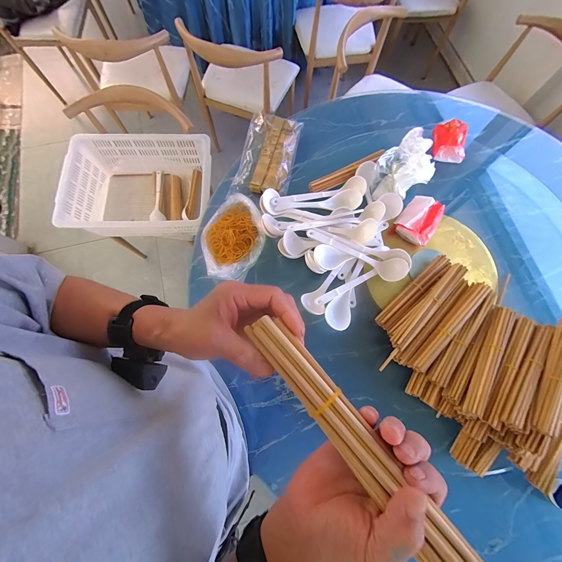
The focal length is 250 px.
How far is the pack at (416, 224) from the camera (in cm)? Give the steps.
Edges: (433, 198), (406, 240)
Real span across the view ≈ 14.5 cm
Span in pixels = √((433 - 406)² + (240 - 198)²) = 50 px
Distance from the camera = focal length × real span / span in pixels = 250 × 14.5 / 50 = 72.5 cm
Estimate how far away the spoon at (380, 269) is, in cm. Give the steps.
Edges: (316, 299), (409, 269)
Real span across the view ≈ 26.0 cm
Span in pixels = √((409 - 316)² + (299 - 269)²) = 98 px
Distance from the camera = focal length × real span / span in pixels = 250 × 26.0 / 98 = 66.3 cm
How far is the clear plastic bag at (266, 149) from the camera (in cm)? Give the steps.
Edges: (275, 115), (255, 194)
Real span across the view ≈ 26.9 cm
Span in pixels = √((275 - 255)² + (194 - 115)²) = 81 px
Distance from the camera = focal length × real span / span in pixels = 250 × 26.9 / 81 = 83.0 cm
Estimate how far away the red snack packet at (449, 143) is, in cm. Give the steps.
Edges: (453, 119), (453, 163)
Real span across the view ≈ 14.2 cm
Span in pixels = 163 - 119 = 44 px
Distance from the camera = focal length × real span / span in pixels = 250 × 14.2 / 44 = 80.7 cm
